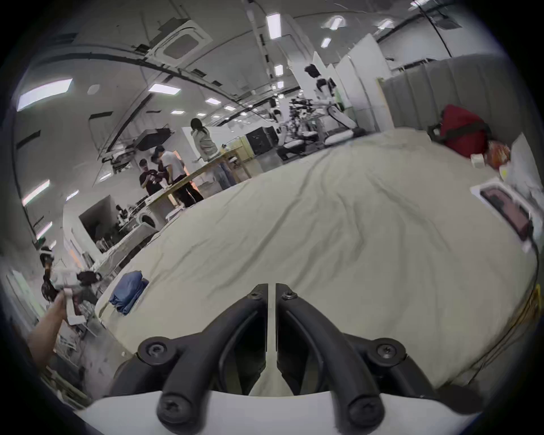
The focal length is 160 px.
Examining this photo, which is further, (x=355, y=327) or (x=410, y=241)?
(x=410, y=241)

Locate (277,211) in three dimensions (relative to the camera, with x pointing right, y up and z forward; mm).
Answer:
(16, 17, 474)

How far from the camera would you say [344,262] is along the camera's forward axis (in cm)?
22.6

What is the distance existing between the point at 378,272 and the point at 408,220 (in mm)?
124

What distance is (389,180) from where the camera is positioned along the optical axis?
0.345 metres

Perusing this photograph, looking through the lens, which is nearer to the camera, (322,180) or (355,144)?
(322,180)

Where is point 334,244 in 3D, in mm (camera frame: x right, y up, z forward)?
(110, -47, 266)

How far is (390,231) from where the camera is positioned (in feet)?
0.738

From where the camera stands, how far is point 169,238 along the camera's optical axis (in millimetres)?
789

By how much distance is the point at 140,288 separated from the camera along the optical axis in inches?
15.79

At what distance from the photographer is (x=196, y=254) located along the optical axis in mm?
462

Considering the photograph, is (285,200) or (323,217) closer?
(323,217)

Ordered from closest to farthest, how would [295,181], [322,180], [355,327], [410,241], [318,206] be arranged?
1. [355,327]
2. [410,241]
3. [318,206]
4. [322,180]
5. [295,181]

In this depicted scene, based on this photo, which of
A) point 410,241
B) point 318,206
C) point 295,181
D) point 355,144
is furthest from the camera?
point 355,144

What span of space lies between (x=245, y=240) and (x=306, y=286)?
23.1cm

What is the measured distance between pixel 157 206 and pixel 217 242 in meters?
2.694

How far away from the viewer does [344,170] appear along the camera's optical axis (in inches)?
20.75

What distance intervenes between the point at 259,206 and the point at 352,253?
0.404m

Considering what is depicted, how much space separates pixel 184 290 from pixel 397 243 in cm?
44.7

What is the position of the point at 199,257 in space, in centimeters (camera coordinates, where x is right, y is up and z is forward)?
(-21.4, -11.6, 43.9)

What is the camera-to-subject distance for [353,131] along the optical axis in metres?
1.990

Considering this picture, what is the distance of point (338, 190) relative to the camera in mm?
423

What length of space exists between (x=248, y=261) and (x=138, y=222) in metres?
3.234
